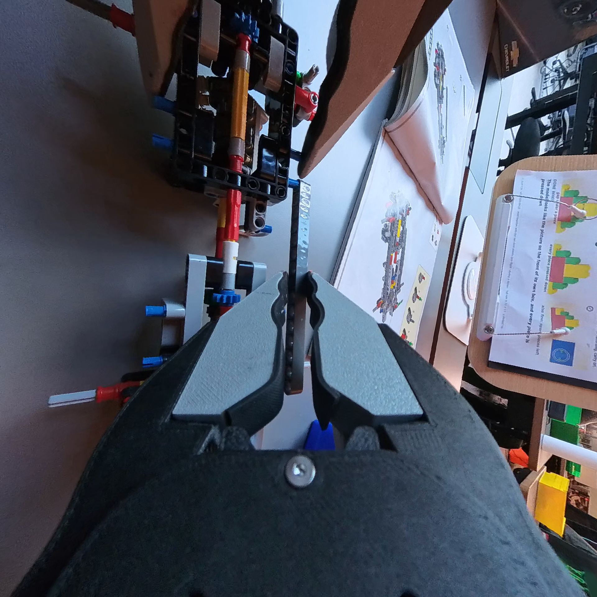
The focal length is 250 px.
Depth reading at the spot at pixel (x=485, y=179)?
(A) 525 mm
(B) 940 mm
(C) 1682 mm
(A)
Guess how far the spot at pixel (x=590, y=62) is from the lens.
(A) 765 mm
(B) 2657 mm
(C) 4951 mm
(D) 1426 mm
(D)
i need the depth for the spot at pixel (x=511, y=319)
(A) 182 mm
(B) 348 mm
(B)
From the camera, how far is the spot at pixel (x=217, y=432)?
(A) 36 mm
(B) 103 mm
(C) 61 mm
(C)
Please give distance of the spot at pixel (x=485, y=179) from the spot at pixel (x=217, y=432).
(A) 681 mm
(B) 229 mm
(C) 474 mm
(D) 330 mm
(A)
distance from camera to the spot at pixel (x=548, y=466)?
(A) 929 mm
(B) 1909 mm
(B)
